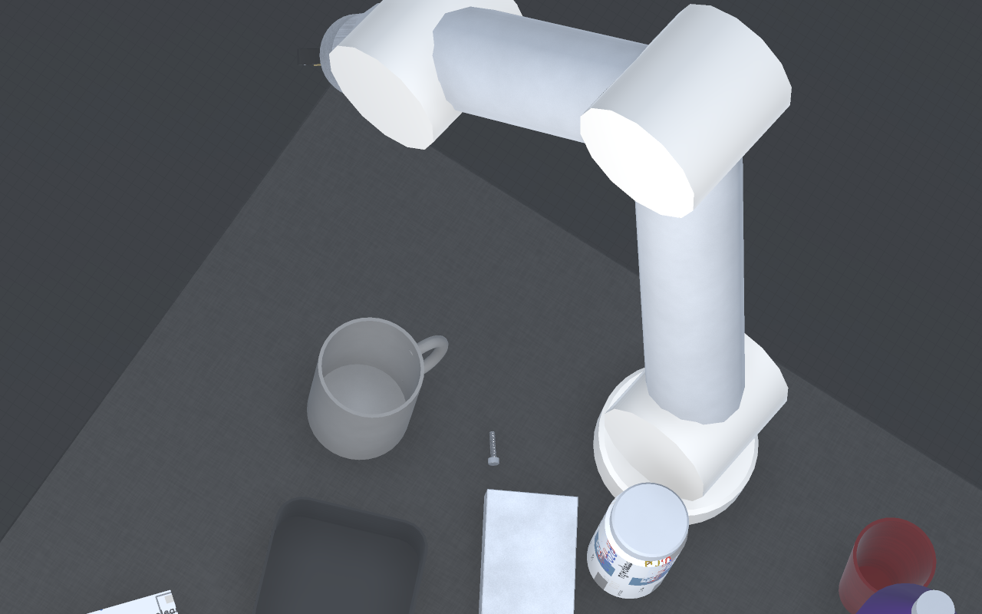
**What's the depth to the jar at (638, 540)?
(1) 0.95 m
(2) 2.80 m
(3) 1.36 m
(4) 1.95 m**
2

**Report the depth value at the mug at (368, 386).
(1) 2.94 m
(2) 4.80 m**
1

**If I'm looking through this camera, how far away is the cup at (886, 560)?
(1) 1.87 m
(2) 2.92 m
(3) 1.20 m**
2

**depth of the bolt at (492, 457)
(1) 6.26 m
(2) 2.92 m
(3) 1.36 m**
2

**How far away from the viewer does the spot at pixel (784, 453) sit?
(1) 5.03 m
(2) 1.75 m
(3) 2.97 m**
3

